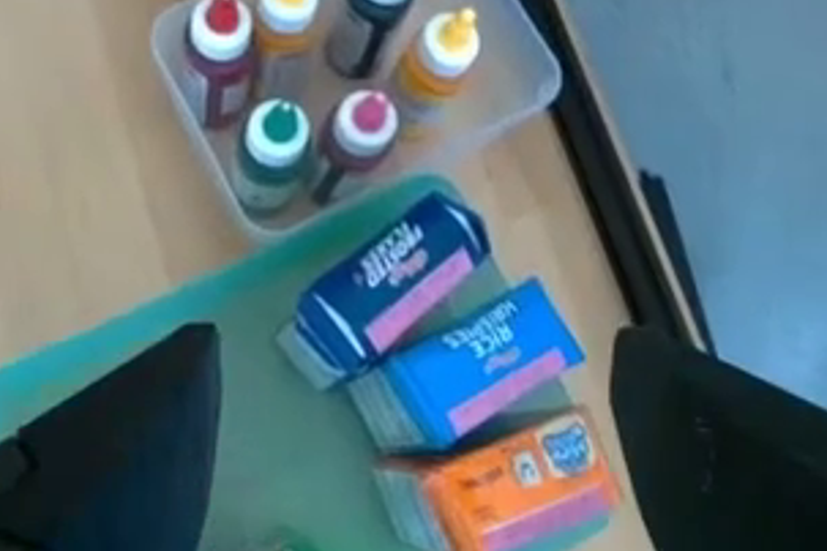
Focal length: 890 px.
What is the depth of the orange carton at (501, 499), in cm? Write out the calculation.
Physical size ≈ 4.1 cm
Opposite edges: (485, 443), (515, 548)
Apparent size = √((515 − 485)² + (548 − 443)²) = 109 px
Depth = focal length × physical size ÷ apparent size = 890 × 4.1 ÷ 109 = 33.5 cm
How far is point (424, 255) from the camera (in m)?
0.35
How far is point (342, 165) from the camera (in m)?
0.42
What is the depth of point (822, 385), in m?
1.43
